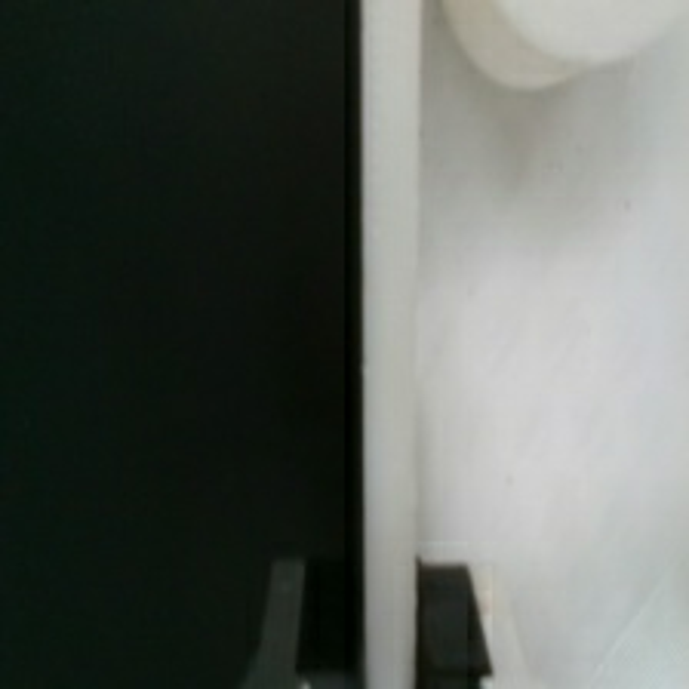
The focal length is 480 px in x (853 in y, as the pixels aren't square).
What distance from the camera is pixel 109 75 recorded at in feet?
0.314

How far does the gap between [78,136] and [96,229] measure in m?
0.011

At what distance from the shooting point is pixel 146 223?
0.099 meters

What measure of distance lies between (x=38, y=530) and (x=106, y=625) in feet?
0.063

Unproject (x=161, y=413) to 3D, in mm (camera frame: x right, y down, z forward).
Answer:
(-40, 9, 104)

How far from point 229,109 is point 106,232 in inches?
1.17

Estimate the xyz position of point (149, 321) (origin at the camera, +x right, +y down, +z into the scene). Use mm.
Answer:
(-42, -2, 101)

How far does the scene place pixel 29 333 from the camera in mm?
104

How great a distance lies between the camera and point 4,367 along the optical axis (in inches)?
4.12

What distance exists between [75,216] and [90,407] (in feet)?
0.075

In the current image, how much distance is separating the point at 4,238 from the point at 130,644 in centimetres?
5.6

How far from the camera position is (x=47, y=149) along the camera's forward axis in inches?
3.88

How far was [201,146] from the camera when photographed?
0.315 feet

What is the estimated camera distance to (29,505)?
0.109m

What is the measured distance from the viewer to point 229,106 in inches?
3.73

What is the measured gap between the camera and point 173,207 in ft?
0.322

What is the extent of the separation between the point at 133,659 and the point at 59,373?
0.040 m

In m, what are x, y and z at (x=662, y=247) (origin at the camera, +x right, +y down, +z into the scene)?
(0.061, -0.010, 0.095)
